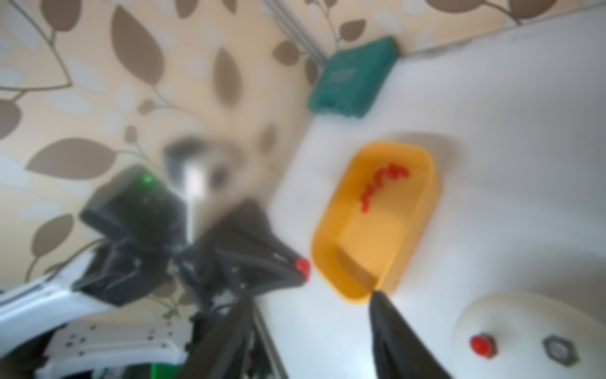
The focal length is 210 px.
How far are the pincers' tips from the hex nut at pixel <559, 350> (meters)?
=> 0.174 m
